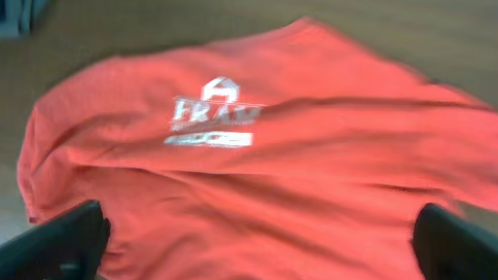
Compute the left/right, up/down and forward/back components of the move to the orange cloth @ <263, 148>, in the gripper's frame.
Right 0.3 cm, down 14.2 cm, forward 25.3 cm.
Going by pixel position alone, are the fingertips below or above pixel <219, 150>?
Below.
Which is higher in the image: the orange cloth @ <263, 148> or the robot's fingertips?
The orange cloth @ <263, 148>.
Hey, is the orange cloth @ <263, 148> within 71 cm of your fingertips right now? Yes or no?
Yes.
